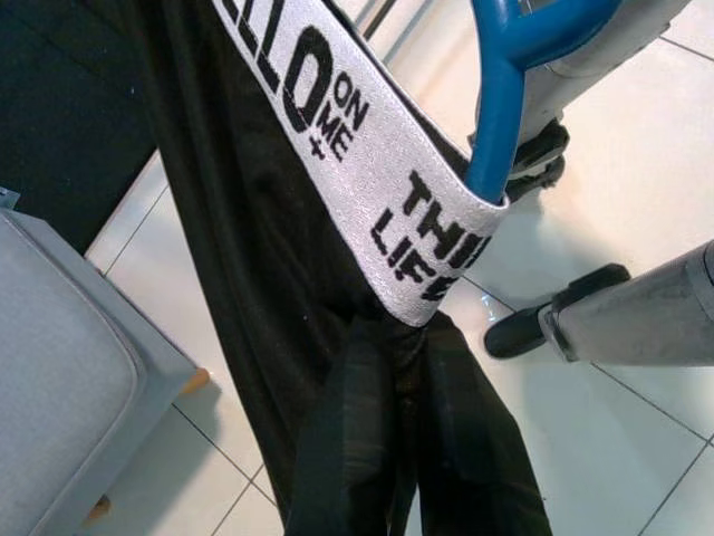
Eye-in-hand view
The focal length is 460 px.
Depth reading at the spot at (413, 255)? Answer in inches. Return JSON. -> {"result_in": 3.0}
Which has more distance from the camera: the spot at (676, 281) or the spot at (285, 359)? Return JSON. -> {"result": "spot at (676, 281)"}
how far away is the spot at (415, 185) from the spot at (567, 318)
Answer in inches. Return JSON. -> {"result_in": 16.3}
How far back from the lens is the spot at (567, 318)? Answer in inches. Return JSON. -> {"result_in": 17.1}
